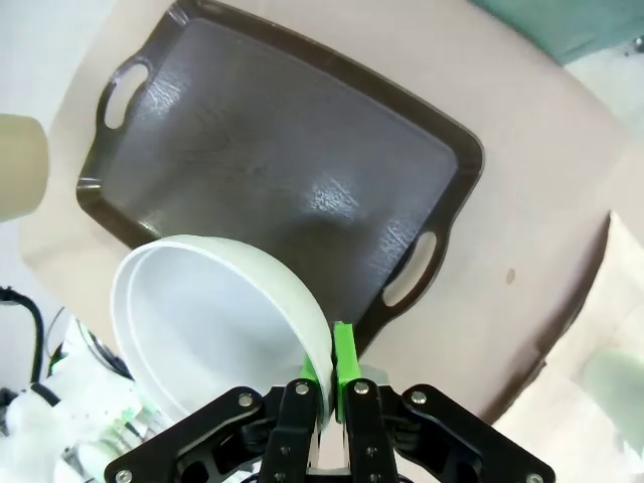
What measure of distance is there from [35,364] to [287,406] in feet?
2.721

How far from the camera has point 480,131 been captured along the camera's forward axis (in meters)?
0.340

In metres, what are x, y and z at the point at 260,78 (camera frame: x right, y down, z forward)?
(-0.071, -0.181, 0.355)

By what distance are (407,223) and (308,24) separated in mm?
240

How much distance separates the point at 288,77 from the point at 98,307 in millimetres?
374

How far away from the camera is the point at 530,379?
0.340m

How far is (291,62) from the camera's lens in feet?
1.149

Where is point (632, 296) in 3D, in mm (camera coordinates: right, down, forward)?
(361, 56, 322)

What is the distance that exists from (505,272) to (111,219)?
448 mm

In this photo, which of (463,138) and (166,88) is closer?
(463,138)

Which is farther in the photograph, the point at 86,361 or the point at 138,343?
the point at 86,361

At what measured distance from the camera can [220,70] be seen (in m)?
0.358

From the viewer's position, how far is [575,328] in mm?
330

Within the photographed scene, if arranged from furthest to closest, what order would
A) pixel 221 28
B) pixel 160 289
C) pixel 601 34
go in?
pixel 221 28 → pixel 601 34 → pixel 160 289

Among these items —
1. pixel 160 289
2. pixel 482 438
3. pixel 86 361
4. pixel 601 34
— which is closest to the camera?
pixel 482 438

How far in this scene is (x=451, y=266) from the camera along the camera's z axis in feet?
1.184

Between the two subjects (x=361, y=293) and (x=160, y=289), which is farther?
(x=361, y=293)

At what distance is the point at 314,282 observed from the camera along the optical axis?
14.76 inches

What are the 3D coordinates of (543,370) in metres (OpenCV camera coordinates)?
(0.238, 0.133, 0.337)

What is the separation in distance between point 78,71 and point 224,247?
1.523 feet

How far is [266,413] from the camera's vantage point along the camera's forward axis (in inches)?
3.99

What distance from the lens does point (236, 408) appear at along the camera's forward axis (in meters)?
0.098
